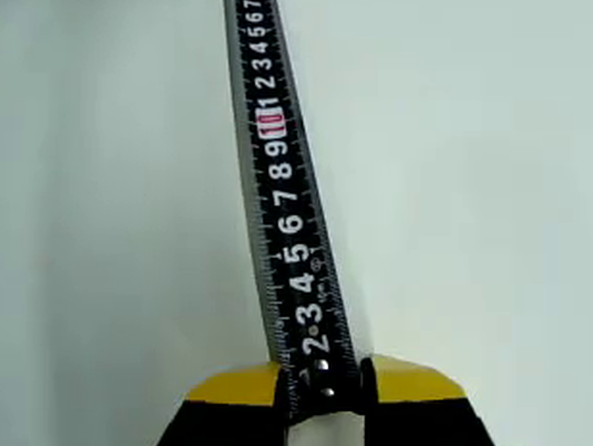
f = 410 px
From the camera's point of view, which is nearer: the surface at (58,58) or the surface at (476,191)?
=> The surface at (476,191)
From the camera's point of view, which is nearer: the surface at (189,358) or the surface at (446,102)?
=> The surface at (189,358)
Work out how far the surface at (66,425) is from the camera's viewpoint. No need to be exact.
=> ~13 centimetres
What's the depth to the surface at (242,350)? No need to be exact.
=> ~14 centimetres
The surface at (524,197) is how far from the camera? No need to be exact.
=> ~15 centimetres
